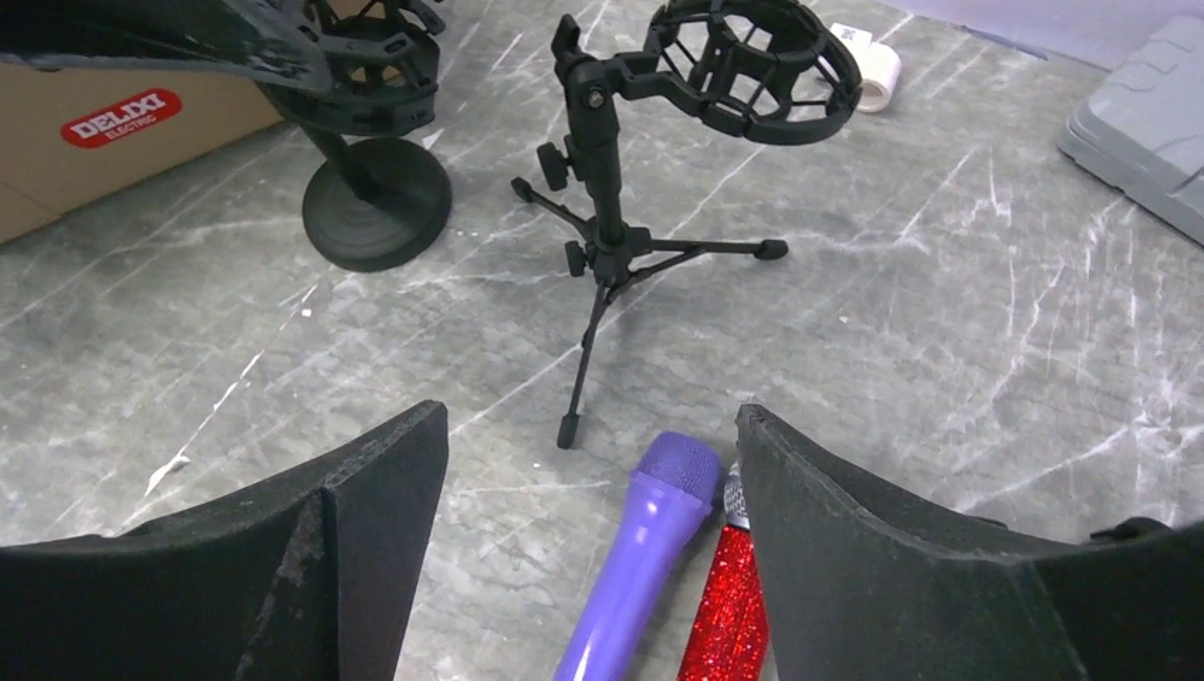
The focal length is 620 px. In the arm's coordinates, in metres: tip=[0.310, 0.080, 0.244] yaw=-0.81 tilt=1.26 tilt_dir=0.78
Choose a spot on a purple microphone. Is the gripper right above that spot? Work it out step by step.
Purple microphone: pixel (675, 475)
Going straight down, the gripper lands at: (633, 511)
Offset right in the picture ≈ 0.022 m
Offset up in the picture ≈ 0.018 m
Picture right, in the arm's axes = (cos(yaw), sin(yaw)) = (cos(-0.81), sin(-0.81)) = (0.689, -0.724)
Picture up, in the arm's axes = (-sin(yaw), cos(yaw)) = (0.724, 0.689)
Move = offset right × picture right + offset up × picture up = 0.022 × (0.689, -0.724) + 0.018 × (0.724, 0.689) = (0.028, -0.004) m
Target = tip + move = (0.310, 0.080) + (0.028, -0.004) = (0.338, 0.076) m
Length of the move = √(0.028² + (-0.004)²) = 0.028 m
Lined up (within 0.02 m)? 0.028 ≥ 0.02, so no
